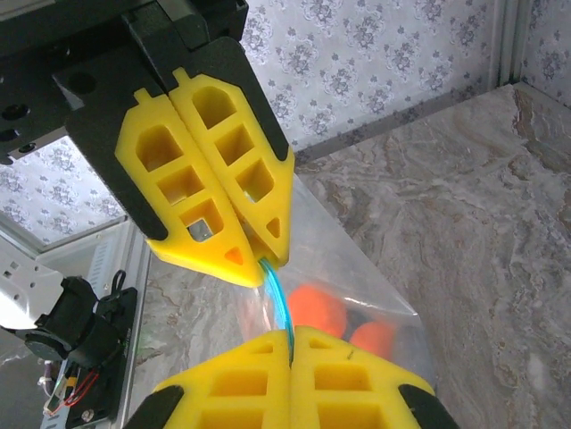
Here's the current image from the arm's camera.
How far away does the point at [177, 199] sit from the point where this was shot (meters)? Digits only. Answer: 0.107
How far away does the point at [251, 119] sit from the point where this was shot (meters)? Digits only. Answer: 0.104
How far away does the point at [525, 367] sit from the point where this was shot (meters)? Digits only. Answer: 0.327
How far away does the point at [200, 175] sit from the point where this was shot (meters)? Digits only. Answer: 0.098
How far away does the point at [426, 334] sit from the point where this was shot (meters)? Digits only. Answer: 0.376
How far away does the point at [31, 121] sit from the point where this was shot (meters)? Digits only. Answer: 0.102
Tell me the distance between the camera and the point at [128, 192]. Measure in meters. Digits only. Answer: 0.089
Using depth, how far is the point at [251, 119] from the point at [200, 175] (meters)? Digits only. Answer: 0.023
